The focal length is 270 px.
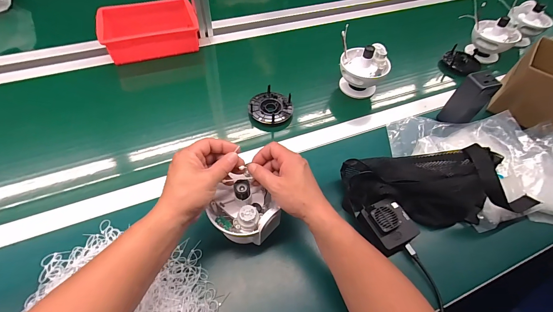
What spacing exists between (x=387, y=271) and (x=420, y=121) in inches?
15.58

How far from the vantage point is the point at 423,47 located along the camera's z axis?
31.78 inches

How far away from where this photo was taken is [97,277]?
28.2 cm

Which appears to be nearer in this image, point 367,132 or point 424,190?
point 424,190

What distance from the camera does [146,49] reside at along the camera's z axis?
0.712 m

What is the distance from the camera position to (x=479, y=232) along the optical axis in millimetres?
486

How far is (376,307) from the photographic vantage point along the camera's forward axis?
0.325 m

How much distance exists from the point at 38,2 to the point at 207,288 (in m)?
1.097

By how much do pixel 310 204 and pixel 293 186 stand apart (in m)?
0.032

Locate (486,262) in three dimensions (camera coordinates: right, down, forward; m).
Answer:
(0.365, 0.186, 0.479)

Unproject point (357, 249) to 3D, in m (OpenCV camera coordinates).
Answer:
(0.101, 0.116, 0.342)

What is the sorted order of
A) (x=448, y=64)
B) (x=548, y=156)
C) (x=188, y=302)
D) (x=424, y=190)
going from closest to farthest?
(x=188, y=302) → (x=424, y=190) → (x=548, y=156) → (x=448, y=64)

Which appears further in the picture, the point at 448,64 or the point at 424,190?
the point at 448,64

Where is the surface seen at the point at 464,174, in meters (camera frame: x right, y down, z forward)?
(0.311, 0.030, 0.455)

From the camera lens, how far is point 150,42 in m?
0.709

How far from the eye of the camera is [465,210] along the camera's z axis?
48.8 cm

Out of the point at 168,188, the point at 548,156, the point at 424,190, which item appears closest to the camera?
the point at 168,188

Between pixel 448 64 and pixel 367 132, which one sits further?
pixel 448 64

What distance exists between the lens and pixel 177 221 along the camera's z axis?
1.096ft

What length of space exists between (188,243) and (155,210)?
14.9 cm

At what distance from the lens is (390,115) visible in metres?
0.713

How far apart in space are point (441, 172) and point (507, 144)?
22.5cm

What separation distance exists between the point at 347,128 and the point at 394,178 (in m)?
0.192
